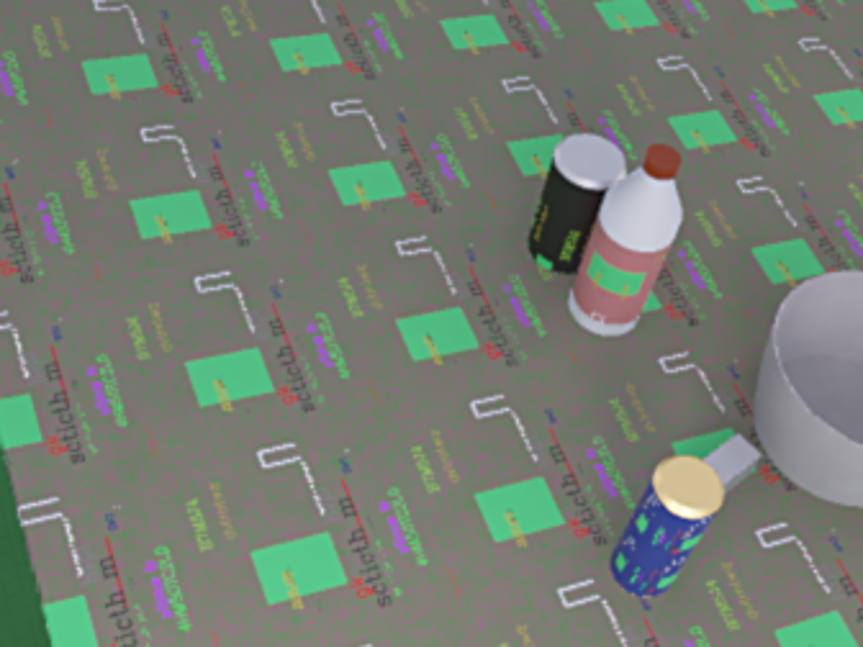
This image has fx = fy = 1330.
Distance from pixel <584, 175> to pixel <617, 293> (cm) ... 11
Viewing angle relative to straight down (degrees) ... 40
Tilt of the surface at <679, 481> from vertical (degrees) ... 90
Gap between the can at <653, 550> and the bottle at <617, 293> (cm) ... 21
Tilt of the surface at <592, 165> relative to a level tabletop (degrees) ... 1
